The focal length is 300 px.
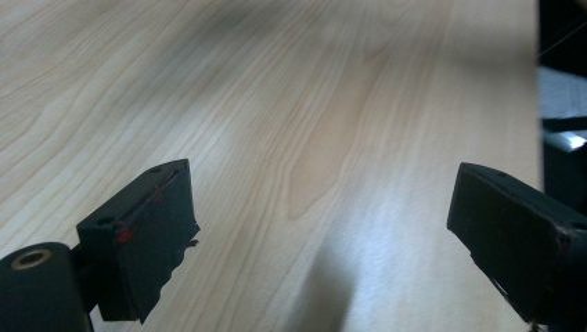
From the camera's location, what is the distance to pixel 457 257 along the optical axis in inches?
5.71

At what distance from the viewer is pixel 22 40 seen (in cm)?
16.2

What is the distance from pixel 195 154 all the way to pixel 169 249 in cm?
7.8

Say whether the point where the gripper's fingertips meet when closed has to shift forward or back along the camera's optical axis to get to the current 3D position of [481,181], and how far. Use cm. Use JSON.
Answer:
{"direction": "back", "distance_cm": 3.4}

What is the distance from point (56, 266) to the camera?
53 millimetres

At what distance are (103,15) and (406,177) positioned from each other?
0.667ft

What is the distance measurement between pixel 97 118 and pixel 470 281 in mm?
196

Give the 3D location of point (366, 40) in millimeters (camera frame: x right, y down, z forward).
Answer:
(52, -90, 214)

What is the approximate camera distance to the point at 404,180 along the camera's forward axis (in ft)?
0.531

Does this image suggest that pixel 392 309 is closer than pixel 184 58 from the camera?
Yes

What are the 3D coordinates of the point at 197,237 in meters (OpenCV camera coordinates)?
(-0.041, 0.030, 0.128)

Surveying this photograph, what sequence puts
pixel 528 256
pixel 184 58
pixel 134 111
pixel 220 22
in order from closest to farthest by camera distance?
1. pixel 528 256
2. pixel 134 111
3. pixel 184 58
4. pixel 220 22

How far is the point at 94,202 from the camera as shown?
12.8 cm

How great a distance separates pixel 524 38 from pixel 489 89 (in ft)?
0.303

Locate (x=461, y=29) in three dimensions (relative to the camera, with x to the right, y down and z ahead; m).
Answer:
(0.138, -0.113, 0.245)

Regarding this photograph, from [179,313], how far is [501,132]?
211mm

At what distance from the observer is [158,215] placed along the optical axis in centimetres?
7.1

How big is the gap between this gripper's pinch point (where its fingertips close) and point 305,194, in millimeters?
35

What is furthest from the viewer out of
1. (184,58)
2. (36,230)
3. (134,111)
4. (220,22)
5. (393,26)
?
(393,26)

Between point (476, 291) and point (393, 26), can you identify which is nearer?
point (476, 291)

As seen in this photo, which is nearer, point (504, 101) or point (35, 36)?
point (35, 36)

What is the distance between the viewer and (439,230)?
0.495 ft

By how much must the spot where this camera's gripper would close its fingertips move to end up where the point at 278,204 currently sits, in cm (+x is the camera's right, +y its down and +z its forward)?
(-1.6, 1.0, 2.9)

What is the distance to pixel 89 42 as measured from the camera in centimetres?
17.0

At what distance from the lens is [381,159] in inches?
6.53

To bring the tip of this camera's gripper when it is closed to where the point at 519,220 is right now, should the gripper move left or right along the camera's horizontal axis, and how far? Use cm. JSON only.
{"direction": "right", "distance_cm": 4.2}

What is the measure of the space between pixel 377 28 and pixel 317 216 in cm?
15.9
